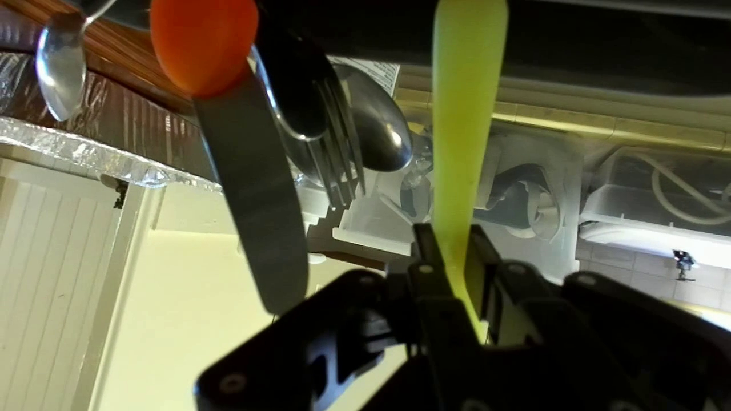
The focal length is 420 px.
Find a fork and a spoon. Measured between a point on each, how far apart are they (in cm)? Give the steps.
Fork: at (337, 143), depth ≈ 18.1 cm
Spoon: at (380, 122), depth ≈ 19.5 cm
Offset across the image ≈ 2.2 cm
Depth offset = 19.5 - 18.1 = 1.4 cm
Total distance = √(offset across the image² + depth offset²) = √(2.2² + 1.4²) = 2.6 cm
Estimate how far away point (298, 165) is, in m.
0.177
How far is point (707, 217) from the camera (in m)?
0.637
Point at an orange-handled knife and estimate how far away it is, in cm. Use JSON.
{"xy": [251, 188], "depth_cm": 12.6}
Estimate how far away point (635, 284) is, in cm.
115.9
